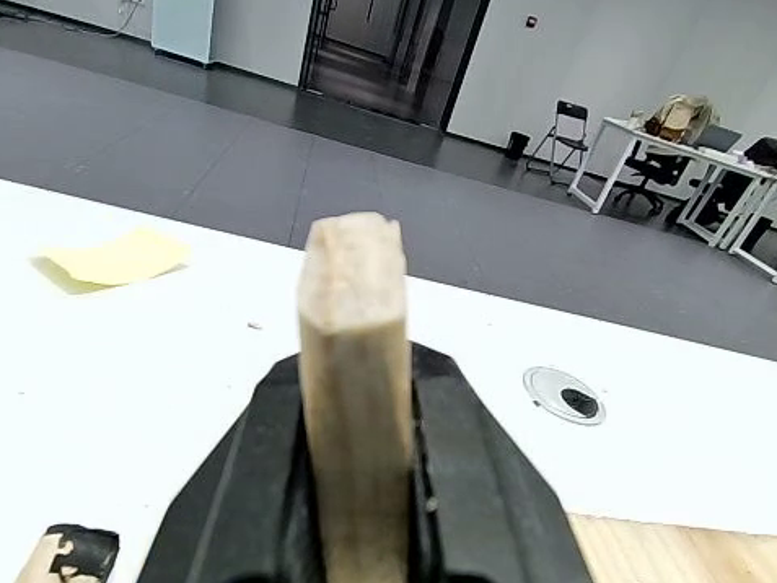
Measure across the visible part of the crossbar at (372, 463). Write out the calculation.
Real size ≈ 1.3 cm
Edge pixels: (311, 466), (412, 462)
Size in pixels = sqrt((412 - 311)^2 + (466 - 462)^2) = 101 px
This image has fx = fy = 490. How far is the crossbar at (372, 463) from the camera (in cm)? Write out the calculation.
Depth = focal length * real size / size in pixels = 490 * 1.3 / 101 = 6.3 cm
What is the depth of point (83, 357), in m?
0.260
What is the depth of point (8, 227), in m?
0.336
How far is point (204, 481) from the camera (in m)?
0.061
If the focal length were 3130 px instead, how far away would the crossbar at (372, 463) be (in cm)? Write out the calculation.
Depth = focal length * real size / size in pixels = 3130 * 1.3 / 101 = 40.3 cm
